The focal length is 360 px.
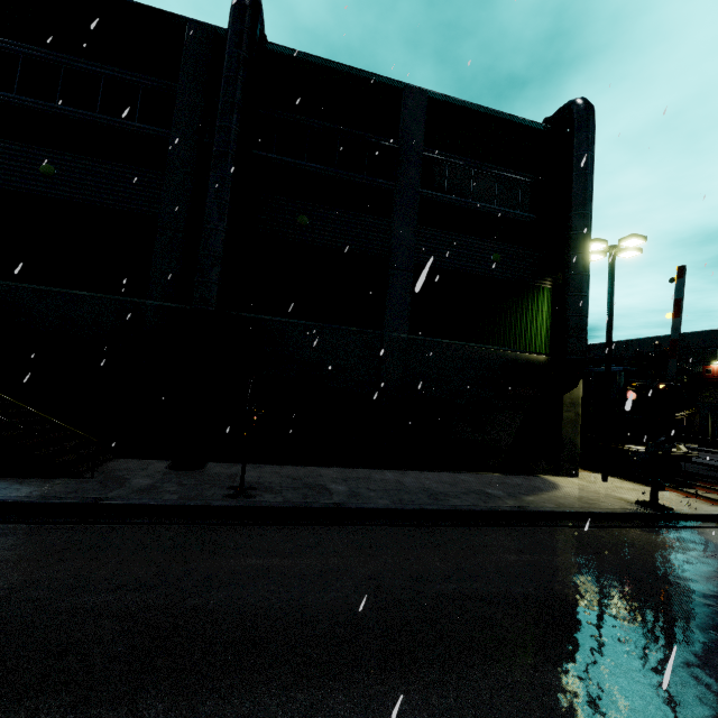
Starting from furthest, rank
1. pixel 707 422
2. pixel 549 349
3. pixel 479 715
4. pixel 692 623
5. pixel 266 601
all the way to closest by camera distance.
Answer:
pixel 707 422 → pixel 549 349 → pixel 692 623 → pixel 266 601 → pixel 479 715

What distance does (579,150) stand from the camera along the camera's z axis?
14.5m

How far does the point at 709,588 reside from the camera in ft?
21.8

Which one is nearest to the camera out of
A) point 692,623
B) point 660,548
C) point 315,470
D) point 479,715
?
point 479,715

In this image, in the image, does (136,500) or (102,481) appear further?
(102,481)

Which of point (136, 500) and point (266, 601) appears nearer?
point (266, 601)

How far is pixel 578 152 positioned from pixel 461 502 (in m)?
14.5

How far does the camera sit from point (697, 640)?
5.03 m

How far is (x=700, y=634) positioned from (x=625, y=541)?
12.7ft

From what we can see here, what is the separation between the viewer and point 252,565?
591cm

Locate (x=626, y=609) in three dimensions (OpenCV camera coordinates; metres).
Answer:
(4.20, 3.94, 5.64)

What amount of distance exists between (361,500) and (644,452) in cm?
921

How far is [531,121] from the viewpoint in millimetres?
15438

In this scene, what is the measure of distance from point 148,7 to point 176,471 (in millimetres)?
15282

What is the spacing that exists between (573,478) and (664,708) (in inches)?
483

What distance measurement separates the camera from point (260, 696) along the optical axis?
3.48m

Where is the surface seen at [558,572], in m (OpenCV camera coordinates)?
(3.71, 3.98, 6.69)

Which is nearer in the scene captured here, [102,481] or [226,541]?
[226,541]

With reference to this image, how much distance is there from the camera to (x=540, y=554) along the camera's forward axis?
743 cm

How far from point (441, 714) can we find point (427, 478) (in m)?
8.91

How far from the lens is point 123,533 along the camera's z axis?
6.64m

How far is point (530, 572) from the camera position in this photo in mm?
6586

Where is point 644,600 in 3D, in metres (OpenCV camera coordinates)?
(4.74, 4.02, 5.96)
